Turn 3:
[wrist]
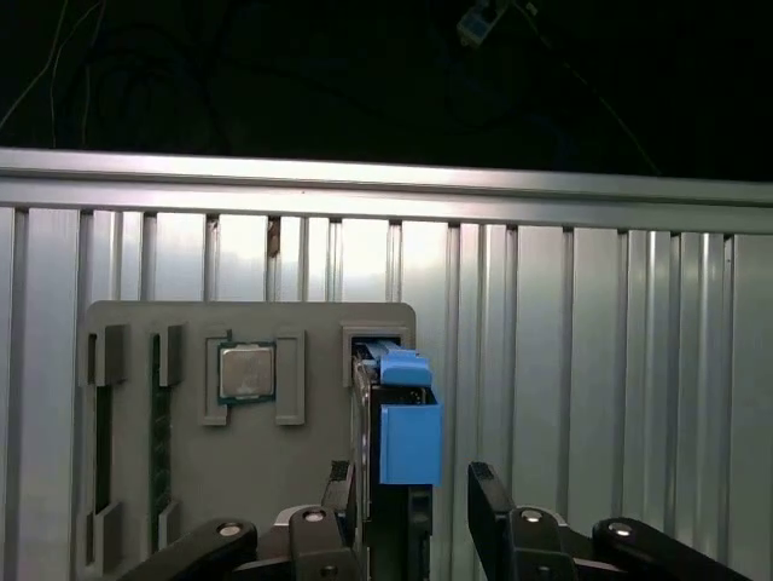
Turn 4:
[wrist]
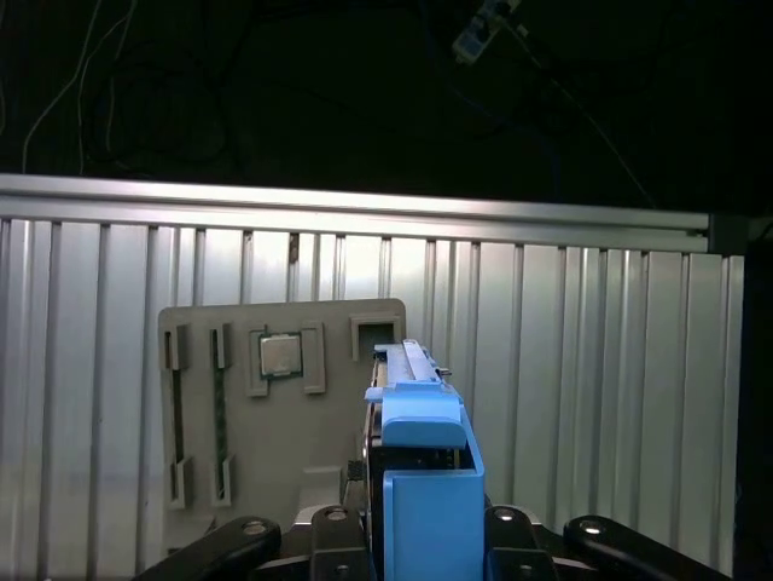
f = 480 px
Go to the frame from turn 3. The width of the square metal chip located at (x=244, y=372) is 3.2 cm.
